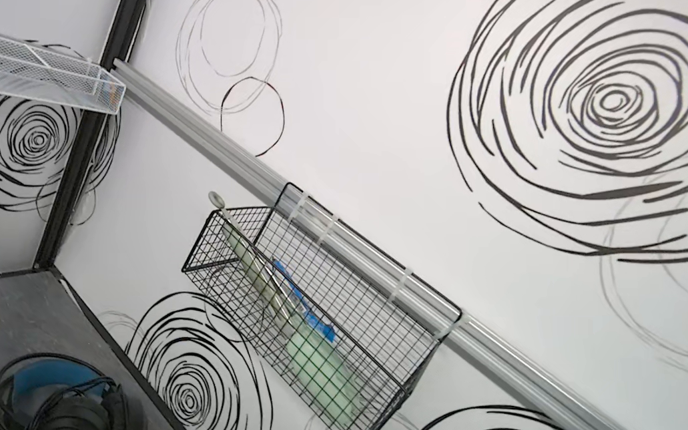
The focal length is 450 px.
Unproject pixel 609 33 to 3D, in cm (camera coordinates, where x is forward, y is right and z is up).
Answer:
(53.2, 24.5, 16.6)

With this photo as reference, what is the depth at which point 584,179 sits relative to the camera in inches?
21.46

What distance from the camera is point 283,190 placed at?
617 millimetres

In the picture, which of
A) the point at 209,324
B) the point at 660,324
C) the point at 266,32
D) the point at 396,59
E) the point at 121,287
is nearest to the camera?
the point at 660,324

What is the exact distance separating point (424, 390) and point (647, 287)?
9.78 inches

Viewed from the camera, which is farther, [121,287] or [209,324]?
[121,287]

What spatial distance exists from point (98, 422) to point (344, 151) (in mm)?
465

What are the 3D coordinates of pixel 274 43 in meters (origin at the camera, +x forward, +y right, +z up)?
(0.664, -0.107, 0.238)

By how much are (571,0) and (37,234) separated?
91.8cm

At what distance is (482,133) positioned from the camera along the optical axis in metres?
0.574

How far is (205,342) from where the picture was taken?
73.3 centimetres

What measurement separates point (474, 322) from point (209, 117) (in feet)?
1.555

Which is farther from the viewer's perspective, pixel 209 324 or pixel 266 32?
pixel 209 324

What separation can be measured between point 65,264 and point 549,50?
0.891m

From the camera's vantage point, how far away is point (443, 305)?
56.0 centimetres

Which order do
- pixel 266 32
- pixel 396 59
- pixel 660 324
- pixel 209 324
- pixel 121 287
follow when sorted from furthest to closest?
pixel 121 287
pixel 209 324
pixel 266 32
pixel 396 59
pixel 660 324

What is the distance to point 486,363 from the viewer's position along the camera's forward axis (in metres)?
0.548

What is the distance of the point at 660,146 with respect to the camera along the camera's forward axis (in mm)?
524

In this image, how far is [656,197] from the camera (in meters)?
0.527

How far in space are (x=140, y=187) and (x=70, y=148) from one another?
16.7 centimetres

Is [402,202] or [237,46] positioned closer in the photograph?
[402,202]

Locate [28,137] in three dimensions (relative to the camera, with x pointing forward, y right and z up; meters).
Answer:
(0.683, -0.558, 0.133)

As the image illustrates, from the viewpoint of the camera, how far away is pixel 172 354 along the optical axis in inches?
29.63
